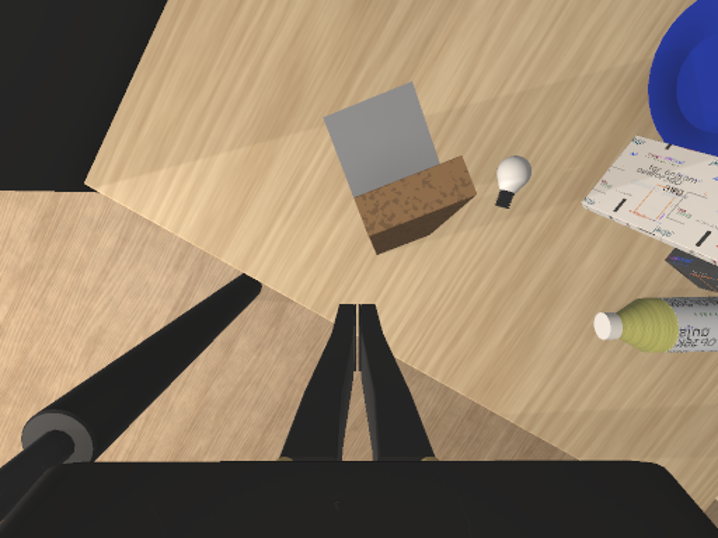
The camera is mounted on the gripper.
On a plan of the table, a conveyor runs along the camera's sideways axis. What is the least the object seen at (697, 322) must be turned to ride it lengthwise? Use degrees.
1°
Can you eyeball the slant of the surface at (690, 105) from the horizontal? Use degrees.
0°
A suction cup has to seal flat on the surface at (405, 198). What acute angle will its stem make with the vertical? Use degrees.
12°
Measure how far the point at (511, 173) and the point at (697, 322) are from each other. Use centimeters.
25.0 cm
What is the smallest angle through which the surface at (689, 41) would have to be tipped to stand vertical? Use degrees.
70°
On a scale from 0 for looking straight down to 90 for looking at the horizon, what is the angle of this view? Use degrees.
10°
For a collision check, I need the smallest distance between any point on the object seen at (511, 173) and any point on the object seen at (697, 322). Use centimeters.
15.7 cm
